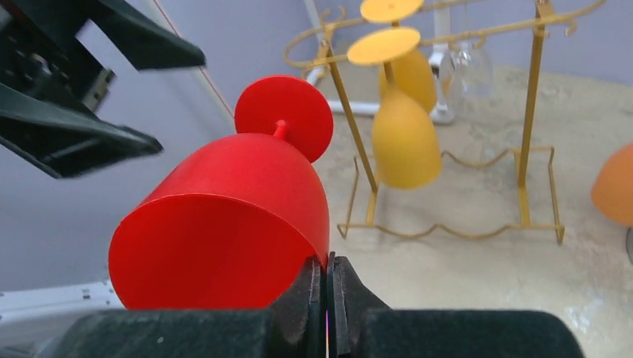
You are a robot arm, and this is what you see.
depth of the point at column 597, row 316
Tell me briefly. -> 0.454 m, roughly.
Is the point at column 29, row 255 more distant from the camera than 0.5 m? Write 1 for yes and 0 for no. -> 1
Depth comparison between the point at column 612, row 22 and the point at column 340, row 107: which is farther? Answer in a sentence. -> The point at column 340, row 107 is deeper.
Along the viewing direction, how far away is the point at column 5, row 137? Answer in a sentence. -> It's 0.238 m away.
Which of these is closer to the viewer: the point at column 70, row 194 or the point at column 403, row 148? Tell me briefly. -> Going with the point at column 403, row 148.
